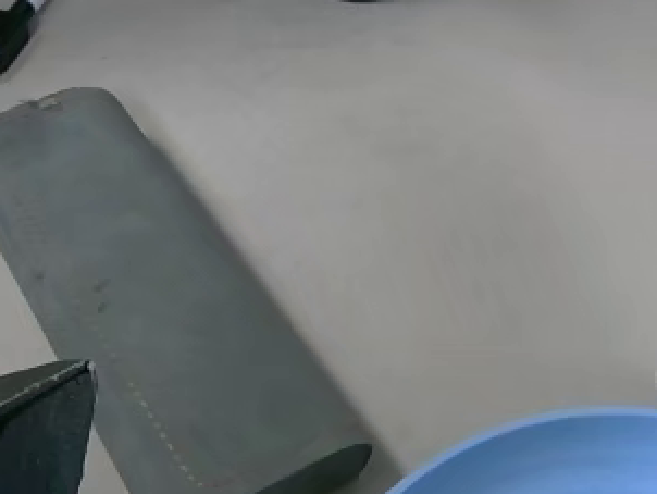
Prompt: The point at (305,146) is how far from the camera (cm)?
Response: 31.0 cm.

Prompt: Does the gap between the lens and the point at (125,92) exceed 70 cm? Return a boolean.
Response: False

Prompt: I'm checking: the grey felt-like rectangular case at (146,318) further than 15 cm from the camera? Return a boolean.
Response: True

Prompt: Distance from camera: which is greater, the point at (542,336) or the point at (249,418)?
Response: The point at (542,336).

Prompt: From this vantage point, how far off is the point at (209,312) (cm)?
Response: 23.6 cm.

